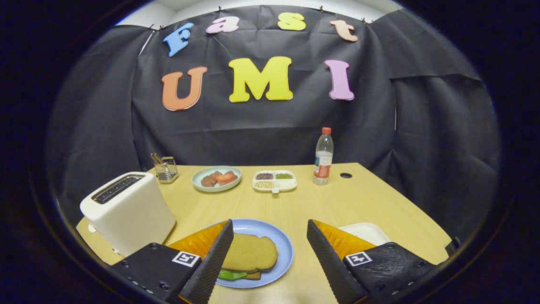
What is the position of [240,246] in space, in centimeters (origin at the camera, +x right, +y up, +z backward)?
(-5.7, -20.0, -22.8)

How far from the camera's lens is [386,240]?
0.674 feet

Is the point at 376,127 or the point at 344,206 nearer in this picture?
the point at 344,206

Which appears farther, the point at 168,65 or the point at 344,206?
the point at 168,65

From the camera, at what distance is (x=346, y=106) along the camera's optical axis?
2.584 feet

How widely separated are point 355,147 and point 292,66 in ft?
2.239

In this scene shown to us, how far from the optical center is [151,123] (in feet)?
2.492

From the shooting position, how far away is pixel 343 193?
1.552 feet

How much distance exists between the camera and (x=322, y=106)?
79.4 cm

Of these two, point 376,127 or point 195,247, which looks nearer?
point 195,247

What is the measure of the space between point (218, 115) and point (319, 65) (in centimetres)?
67.8

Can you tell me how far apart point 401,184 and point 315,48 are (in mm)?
1130

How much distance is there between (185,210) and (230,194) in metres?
0.176

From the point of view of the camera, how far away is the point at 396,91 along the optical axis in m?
0.664

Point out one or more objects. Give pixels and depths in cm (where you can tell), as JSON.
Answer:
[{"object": "wire utensil holder", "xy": [165, 169]}, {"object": "white tray", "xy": [366, 231], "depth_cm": 26.3}, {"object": "white divided dish", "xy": [274, 181], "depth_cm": 57.7}, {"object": "red cap", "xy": [326, 131], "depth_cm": 49.5}, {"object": "blue plate", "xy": [278, 240], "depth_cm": 26.8}, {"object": "table", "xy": [376, 204], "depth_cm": 37.2}]

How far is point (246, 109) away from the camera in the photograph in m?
0.811

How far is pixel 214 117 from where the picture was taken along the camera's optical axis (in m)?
0.810

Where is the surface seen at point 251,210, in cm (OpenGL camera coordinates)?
(-5.6, -19.5, -41.7)
